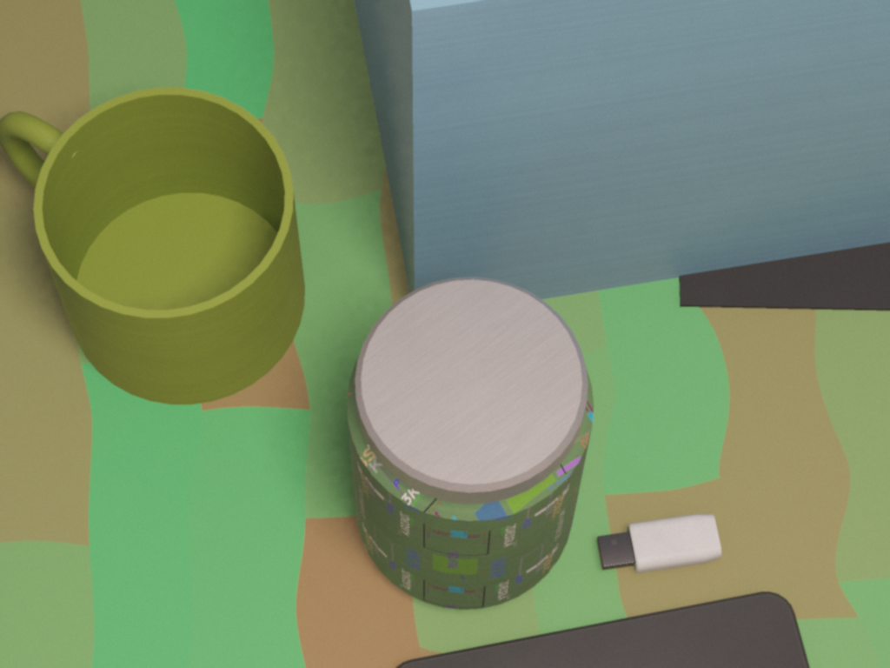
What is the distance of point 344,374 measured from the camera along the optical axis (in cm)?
80.5

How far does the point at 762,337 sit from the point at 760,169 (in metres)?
0.088

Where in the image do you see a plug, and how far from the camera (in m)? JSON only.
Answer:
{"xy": [661, 544], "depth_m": 0.768}

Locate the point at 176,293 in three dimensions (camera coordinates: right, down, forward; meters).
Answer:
(-0.104, -0.016, 0.814)

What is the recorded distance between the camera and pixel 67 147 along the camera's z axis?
75.6cm

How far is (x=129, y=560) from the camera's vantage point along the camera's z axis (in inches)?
30.49

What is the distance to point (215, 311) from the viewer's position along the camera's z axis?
731 millimetres

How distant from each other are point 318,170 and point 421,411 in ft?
0.666

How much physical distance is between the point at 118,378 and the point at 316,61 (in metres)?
0.162

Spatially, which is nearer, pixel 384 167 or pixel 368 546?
pixel 368 546

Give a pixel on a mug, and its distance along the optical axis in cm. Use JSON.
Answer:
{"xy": [168, 239], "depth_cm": 82.3}

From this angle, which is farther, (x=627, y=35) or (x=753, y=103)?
(x=753, y=103)

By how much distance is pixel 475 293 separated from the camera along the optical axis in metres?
0.680

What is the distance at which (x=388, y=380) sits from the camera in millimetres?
668

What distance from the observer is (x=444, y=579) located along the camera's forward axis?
73.1 cm

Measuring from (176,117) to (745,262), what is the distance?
22.7 cm

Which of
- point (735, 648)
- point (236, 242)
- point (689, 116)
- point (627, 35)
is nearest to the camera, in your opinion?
point (627, 35)

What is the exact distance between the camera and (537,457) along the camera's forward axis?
65.8 centimetres

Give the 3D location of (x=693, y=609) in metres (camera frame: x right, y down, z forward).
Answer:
(0.090, 0.099, 0.761)
